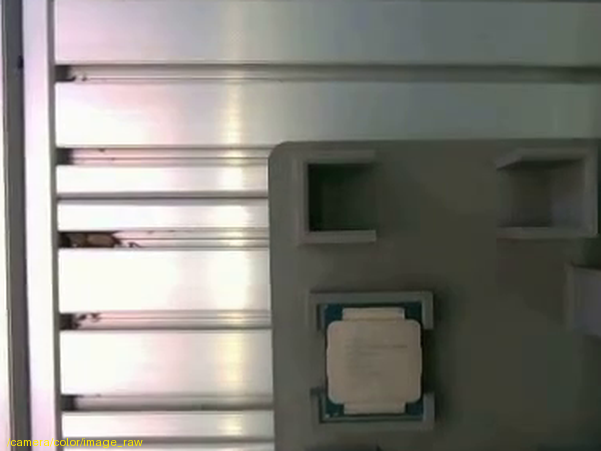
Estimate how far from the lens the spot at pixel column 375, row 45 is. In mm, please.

From where the picture was taken, the spot at pixel column 375, row 45 is about 302 mm away.

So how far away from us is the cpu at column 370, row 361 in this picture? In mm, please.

Seen from the camera, the cpu at column 370, row 361 lies at a depth of 282 mm.

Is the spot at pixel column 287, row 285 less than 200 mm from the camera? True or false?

false

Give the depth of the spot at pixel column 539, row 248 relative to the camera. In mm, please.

From the viewpoint of this photo, the spot at pixel column 539, row 248 is 293 mm away.

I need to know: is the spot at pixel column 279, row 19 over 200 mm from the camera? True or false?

true

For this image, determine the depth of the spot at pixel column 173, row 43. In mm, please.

The depth at the spot at pixel column 173, row 43 is 306 mm.

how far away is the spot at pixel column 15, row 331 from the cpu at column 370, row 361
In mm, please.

The segment joining the cpu at column 370, row 361 and the spot at pixel column 15, row 331 has a length of 173 mm.

